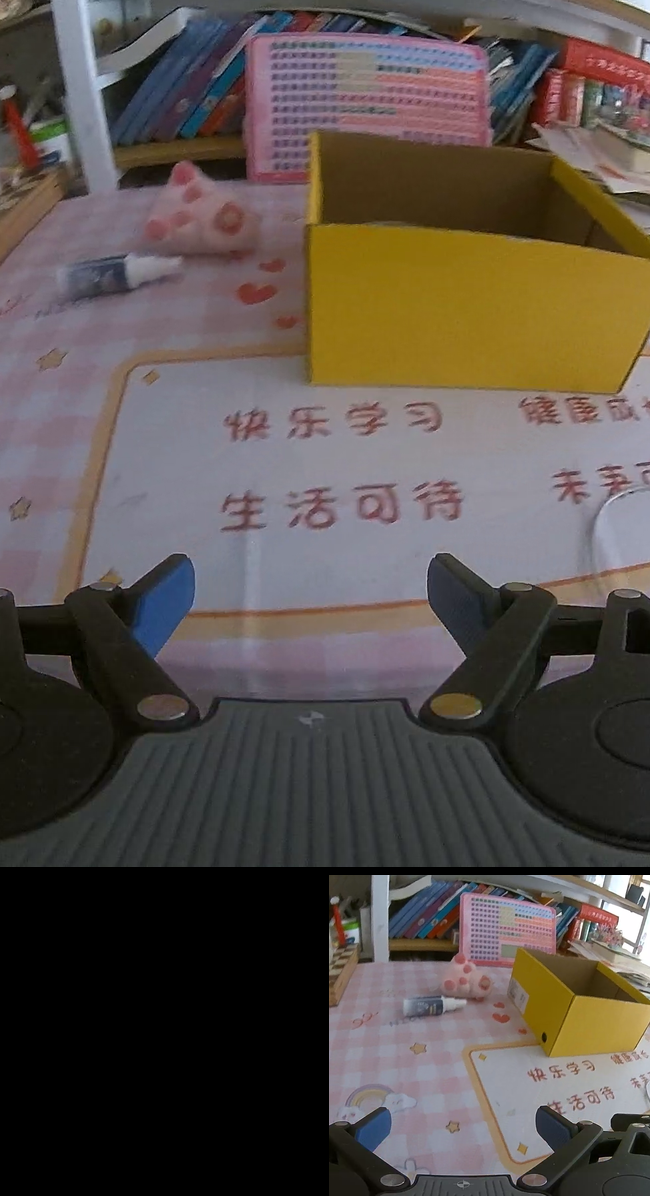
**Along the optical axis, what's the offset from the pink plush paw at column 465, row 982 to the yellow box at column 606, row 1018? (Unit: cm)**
-8.3 centimetres

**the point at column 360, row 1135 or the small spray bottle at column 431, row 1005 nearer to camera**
the point at column 360, row 1135

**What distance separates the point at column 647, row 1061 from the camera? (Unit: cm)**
45.5 centimetres

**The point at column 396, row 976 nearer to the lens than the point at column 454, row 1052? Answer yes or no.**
no

